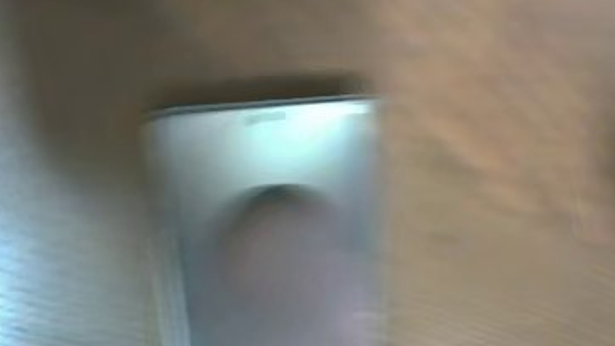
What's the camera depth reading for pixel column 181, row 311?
In this image, the depth of pixel column 181, row 311 is roughly 7.4 inches.
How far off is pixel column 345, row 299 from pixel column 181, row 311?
distance from pixel column 181, row 311 to pixel column 345, row 299 is roughly 2.5 inches
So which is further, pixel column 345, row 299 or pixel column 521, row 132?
Between pixel column 345, row 299 and pixel column 521, row 132, the more distant from the lens is pixel column 521, row 132.
